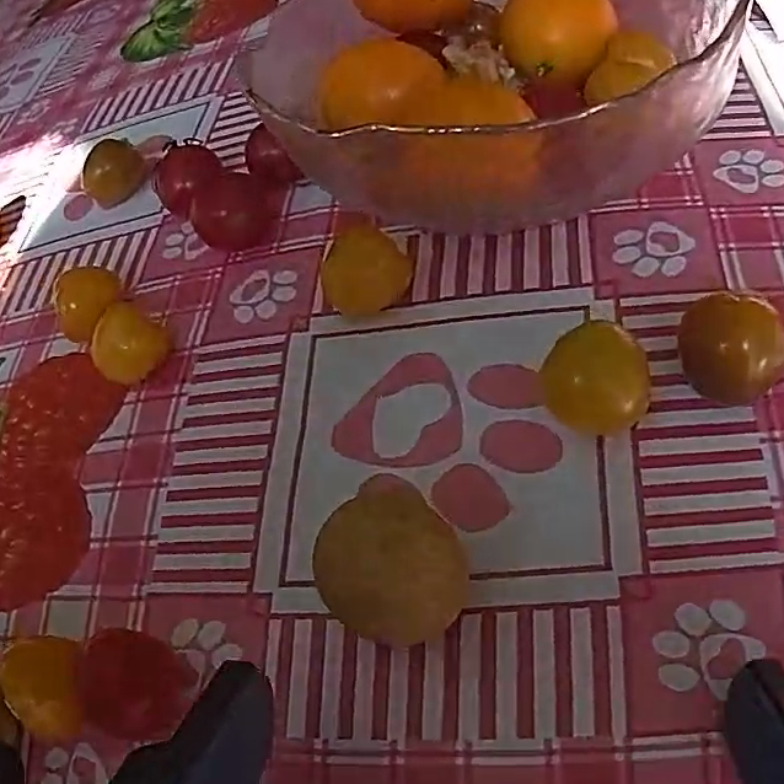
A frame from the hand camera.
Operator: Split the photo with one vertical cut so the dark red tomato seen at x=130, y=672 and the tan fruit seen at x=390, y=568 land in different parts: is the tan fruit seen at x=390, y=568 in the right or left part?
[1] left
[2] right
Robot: [2]
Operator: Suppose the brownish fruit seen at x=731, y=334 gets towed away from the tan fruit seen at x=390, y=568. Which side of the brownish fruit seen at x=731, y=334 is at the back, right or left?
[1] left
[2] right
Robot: [1]
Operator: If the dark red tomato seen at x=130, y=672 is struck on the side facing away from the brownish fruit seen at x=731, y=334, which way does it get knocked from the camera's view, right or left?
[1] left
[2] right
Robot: [2]
